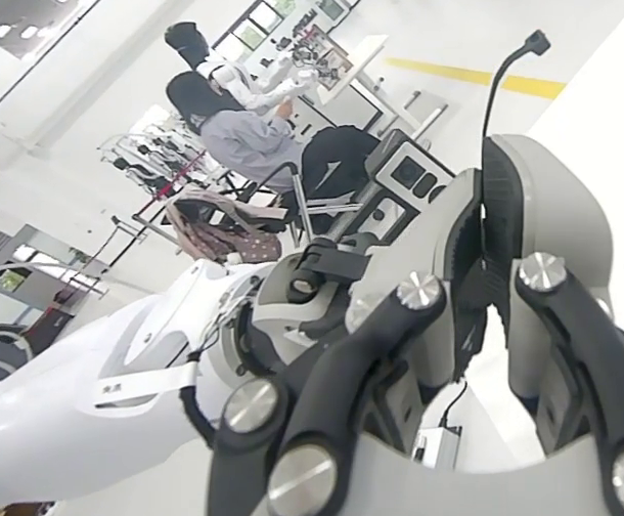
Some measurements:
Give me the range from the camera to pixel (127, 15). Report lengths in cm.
602.1 centimetres

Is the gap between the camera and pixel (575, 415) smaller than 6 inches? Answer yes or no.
yes

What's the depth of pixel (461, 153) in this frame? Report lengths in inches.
87.7 inches

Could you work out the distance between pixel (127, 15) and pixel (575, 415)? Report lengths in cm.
695.9 centimetres

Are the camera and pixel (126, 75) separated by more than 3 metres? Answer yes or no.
yes

